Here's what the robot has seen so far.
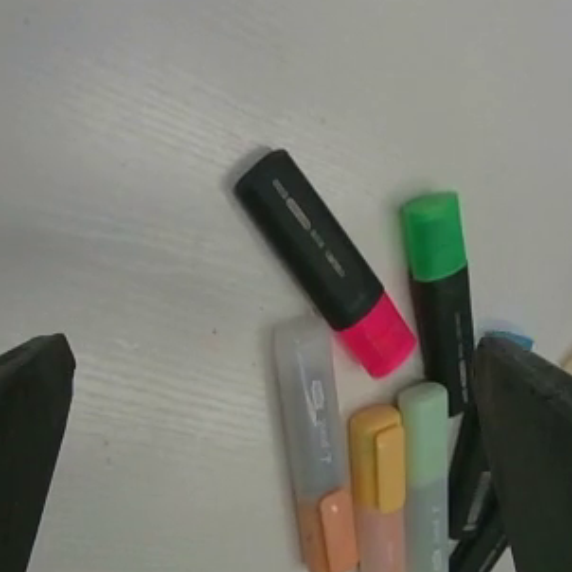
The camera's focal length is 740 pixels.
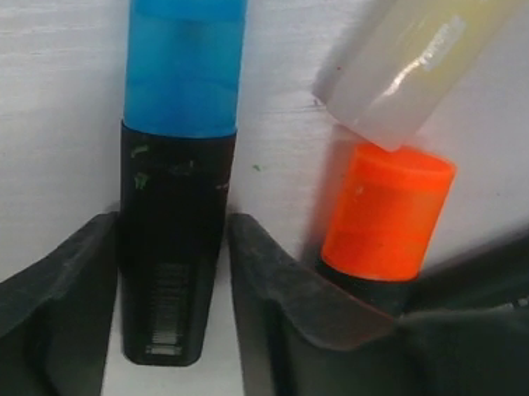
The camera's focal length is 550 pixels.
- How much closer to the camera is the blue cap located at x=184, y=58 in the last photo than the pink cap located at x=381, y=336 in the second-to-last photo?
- 7.2 in
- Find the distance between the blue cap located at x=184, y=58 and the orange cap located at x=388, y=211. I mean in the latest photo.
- 2.5 in
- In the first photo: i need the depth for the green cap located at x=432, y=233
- 12.0 in
